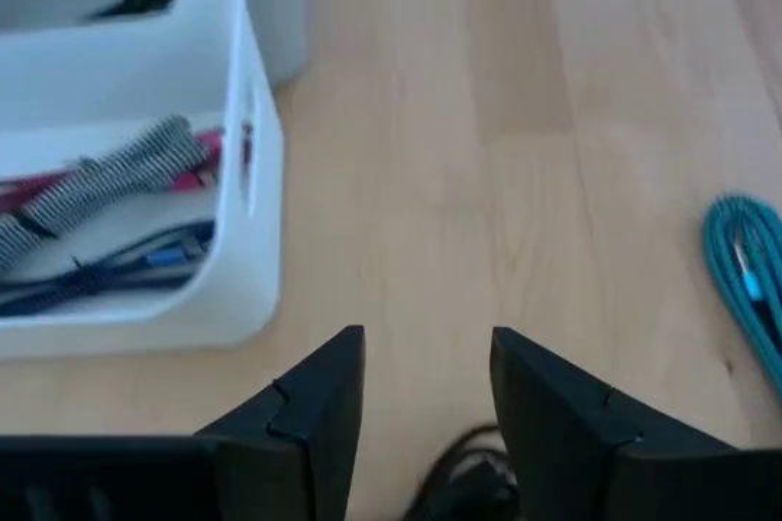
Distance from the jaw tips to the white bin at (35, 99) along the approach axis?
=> 14.2 cm
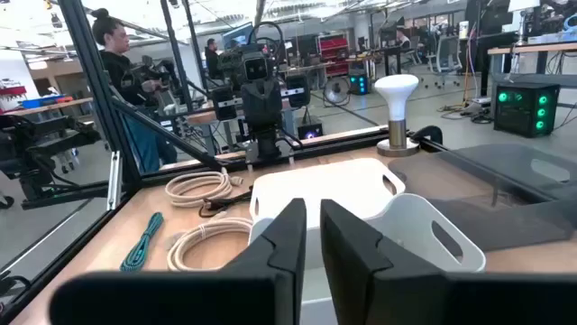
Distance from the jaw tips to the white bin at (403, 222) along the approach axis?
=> 20.0 cm
